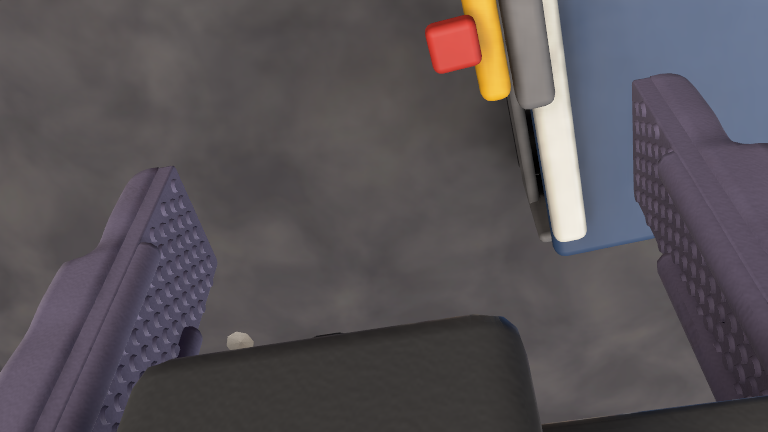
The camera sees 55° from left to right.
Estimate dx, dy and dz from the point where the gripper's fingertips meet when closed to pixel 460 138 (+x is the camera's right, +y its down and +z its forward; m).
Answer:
(0.024, -0.021, 0.121)

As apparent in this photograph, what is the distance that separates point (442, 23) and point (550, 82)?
0.04 m

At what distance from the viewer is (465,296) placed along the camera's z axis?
1.070ft

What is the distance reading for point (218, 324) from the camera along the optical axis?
33.5 centimetres

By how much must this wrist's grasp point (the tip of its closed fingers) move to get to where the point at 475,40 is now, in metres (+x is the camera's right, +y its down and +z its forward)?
(0.017, -0.033, 0.014)

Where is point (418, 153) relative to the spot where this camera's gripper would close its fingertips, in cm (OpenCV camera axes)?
(0.8, -1.6, 12.5)

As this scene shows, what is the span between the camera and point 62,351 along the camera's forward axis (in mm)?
112

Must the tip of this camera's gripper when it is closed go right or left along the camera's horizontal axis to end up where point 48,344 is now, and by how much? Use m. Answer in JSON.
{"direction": "left", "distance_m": 0.057}

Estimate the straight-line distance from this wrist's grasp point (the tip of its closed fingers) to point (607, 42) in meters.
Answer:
0.07

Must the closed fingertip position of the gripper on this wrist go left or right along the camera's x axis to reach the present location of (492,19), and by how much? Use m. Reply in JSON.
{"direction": "right", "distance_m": 0.021}

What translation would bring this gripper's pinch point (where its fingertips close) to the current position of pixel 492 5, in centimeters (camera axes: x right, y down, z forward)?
(2.1, -4.2, 1.6)

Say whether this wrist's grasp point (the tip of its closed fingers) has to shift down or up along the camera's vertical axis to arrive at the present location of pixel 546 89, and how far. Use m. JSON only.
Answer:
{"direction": "up", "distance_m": 0.024}

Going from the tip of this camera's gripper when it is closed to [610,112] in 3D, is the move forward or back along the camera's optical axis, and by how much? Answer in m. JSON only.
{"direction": "forward", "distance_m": 0.046}

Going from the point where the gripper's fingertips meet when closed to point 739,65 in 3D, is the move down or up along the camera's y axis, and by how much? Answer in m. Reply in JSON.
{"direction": "up", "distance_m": 0.032}

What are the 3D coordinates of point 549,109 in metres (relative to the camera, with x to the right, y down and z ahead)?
(0.044, -0.028, 0.194)

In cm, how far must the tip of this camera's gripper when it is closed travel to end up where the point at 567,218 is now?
7.6

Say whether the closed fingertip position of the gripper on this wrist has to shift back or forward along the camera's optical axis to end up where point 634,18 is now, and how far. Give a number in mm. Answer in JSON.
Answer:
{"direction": "forward", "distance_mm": 30}

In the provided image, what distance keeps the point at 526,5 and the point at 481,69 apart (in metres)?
0.02

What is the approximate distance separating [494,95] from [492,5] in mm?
23

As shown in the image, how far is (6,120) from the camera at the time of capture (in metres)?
0.27
